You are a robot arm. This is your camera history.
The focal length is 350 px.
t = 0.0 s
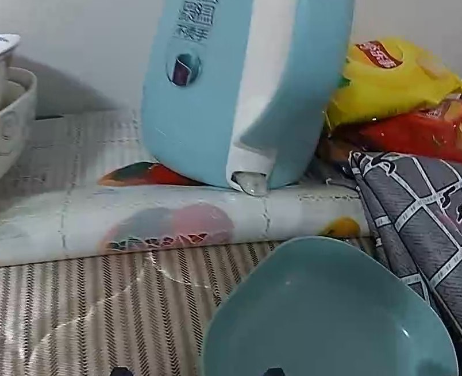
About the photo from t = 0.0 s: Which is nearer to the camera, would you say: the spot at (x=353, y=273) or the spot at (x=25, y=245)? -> The spot at (x=25, y=245)
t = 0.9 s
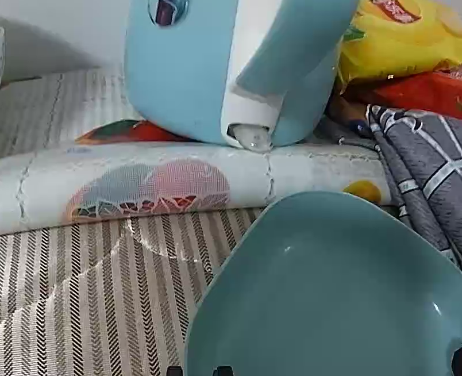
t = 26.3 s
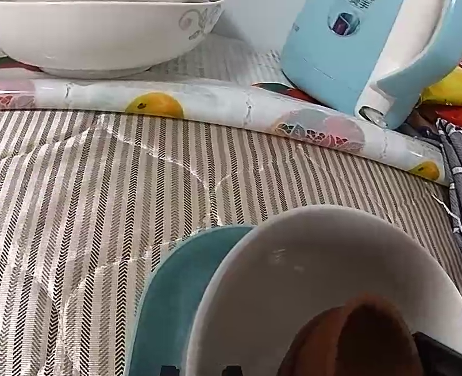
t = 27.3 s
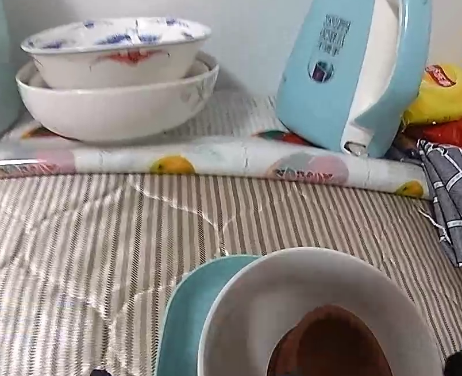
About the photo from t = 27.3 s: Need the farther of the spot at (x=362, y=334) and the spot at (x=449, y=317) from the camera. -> The spot at (x=449, y=317)
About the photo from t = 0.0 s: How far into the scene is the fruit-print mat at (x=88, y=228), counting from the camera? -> 7.3 in
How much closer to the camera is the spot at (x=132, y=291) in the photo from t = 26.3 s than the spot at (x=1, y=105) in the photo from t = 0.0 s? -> 1.8 in
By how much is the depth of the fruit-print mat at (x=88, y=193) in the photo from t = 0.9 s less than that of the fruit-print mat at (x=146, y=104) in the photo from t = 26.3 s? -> 3.0 in
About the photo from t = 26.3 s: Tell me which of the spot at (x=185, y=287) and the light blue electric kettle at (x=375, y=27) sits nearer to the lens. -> The spot at (x=185, y=287)
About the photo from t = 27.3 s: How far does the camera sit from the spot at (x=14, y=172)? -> 10.8 in
